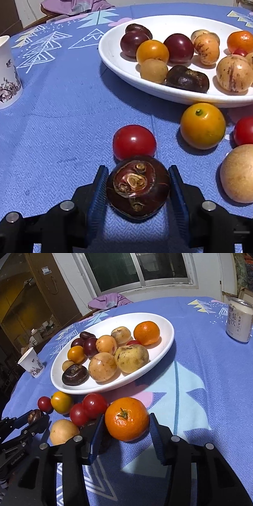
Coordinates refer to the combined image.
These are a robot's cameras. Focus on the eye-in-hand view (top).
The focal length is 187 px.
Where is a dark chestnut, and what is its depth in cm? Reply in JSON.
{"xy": [138, 187], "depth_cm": 10.2}
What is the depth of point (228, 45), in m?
0.237
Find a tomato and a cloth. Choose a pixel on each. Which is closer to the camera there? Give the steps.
Tomato: pixel (134, 142), depth ≈ 12.9 cm
Cloth: pixel (49, 137), depth ≈ 16.8 cm
Compare the depths: 12.9 < 16.8
Closer: tomato
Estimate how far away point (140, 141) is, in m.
0.129
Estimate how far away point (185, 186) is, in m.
0.095
